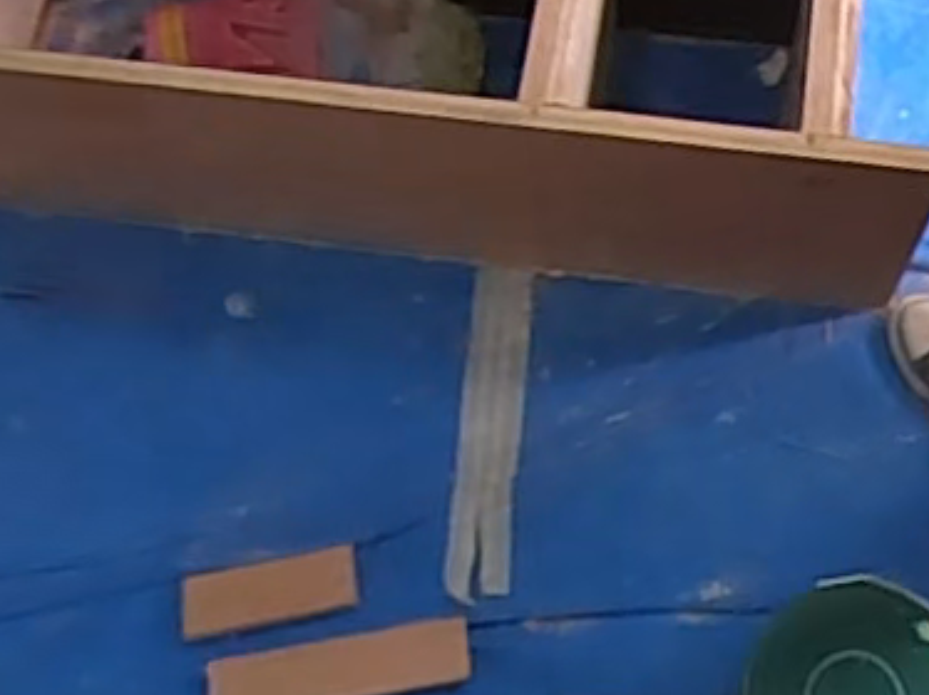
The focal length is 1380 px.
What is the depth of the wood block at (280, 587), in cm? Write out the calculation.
Edge pixels: (180, 611), (357, 575)
Real size ≈ 16.1 cm
Size in pixels = √((357 − 180)² + (611 − 575)²) = 181 px
Depth = focal length × real size / size in pixels = 1380 × 16.1 / 181 = 122.8 cm
